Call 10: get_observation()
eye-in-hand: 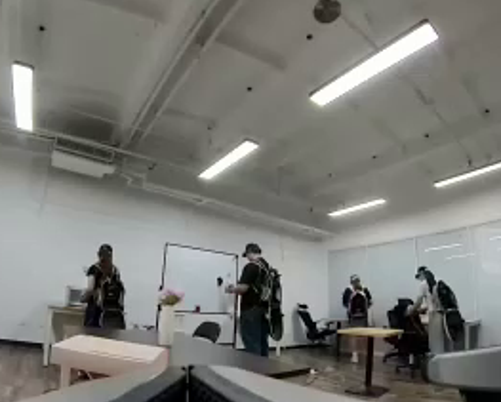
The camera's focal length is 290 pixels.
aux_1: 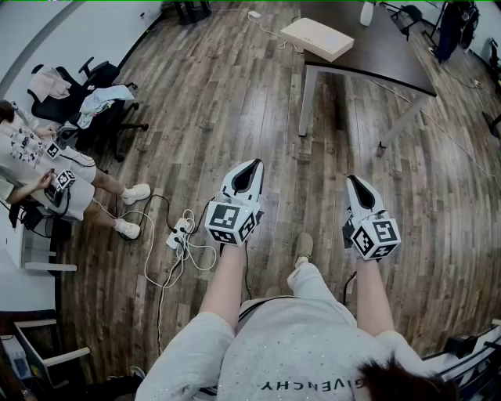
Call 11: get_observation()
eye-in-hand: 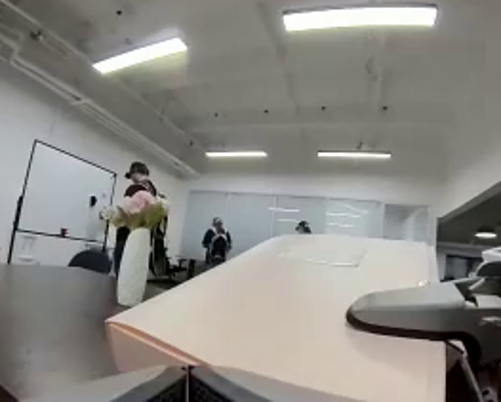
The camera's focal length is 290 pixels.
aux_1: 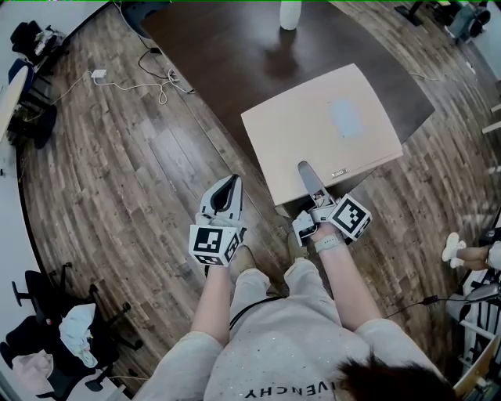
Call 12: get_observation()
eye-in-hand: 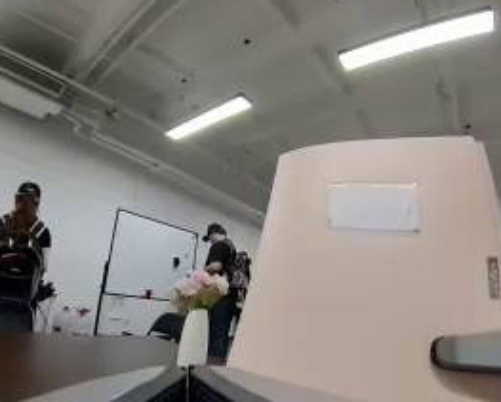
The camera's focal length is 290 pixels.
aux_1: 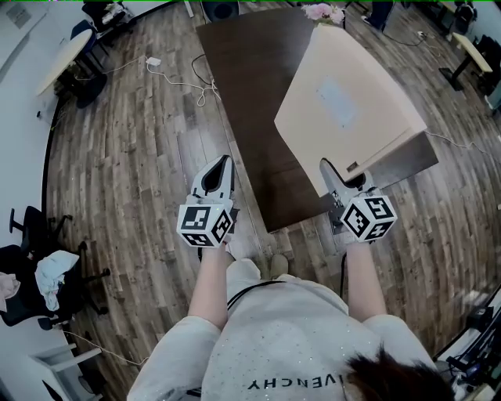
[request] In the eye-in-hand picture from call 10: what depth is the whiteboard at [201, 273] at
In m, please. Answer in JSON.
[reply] {"value_m": 3.9}
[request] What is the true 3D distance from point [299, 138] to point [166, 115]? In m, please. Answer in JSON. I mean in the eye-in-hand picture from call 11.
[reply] {"value_m": 2.9}
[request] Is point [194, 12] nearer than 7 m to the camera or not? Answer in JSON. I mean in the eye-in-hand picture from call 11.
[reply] {"value": true}
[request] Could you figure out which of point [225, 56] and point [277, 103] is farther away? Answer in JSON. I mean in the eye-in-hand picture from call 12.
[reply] {"value": "point [277, 103]"}
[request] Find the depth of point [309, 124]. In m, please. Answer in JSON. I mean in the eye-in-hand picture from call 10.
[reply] {"value_m": 4.6}
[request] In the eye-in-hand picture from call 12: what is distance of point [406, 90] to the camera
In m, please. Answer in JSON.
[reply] {"value_m": 3.7}
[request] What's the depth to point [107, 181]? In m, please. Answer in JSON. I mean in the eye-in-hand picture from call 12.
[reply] {"value_m": 4.0}
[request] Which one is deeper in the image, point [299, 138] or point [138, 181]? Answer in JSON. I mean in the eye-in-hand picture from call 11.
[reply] {"value": "point [299, 138]"}
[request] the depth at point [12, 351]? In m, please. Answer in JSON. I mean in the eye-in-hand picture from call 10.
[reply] {"value_m": 2.7}
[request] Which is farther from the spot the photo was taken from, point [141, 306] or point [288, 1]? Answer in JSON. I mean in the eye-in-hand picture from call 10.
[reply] {"value": "point [141, 306]"}
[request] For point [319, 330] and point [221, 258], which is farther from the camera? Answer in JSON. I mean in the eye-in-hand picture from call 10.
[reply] {"value": "point [319, 330]"}
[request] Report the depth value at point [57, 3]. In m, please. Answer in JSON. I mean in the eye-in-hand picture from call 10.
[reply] {"value_m": 2.1}
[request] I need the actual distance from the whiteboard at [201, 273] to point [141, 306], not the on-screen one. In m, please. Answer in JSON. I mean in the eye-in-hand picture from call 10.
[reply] {"value_m": 1.4}
